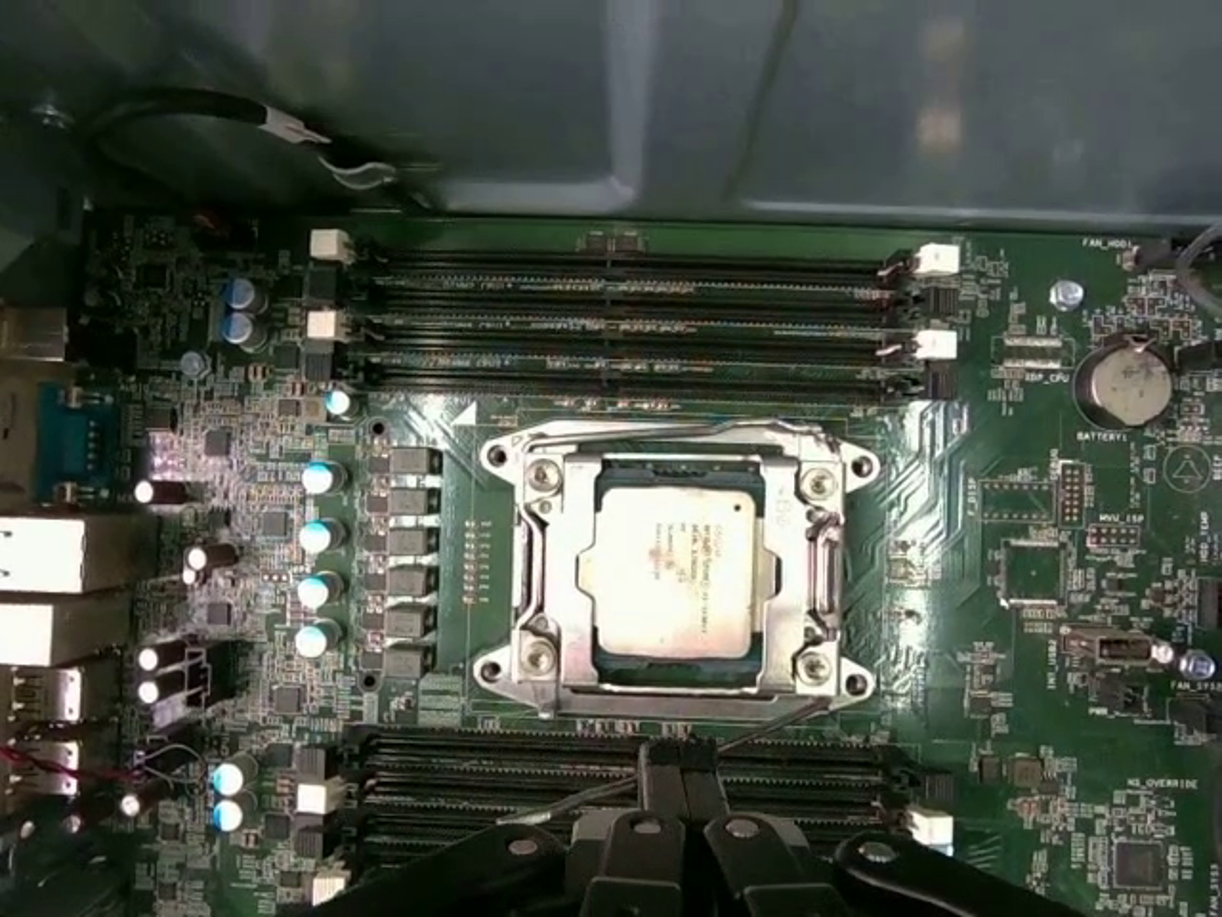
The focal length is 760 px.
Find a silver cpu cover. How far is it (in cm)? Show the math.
Location: (680, 543)
Opposite edges: (516, 565), (840, 571)
Span in pixels = sqrt((840 - 516)^2 + (571 - 565)^2) = 324 px
Real span: about 8.2 cm
Distance = focal length * real span / span in pixels = 760 * 8.2 / 324 = 19.2 cm
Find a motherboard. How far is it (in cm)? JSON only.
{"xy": [516, 497], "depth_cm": 19.3}
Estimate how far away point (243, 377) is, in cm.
20.0
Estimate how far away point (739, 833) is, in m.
0.108
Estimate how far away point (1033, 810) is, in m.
0.193
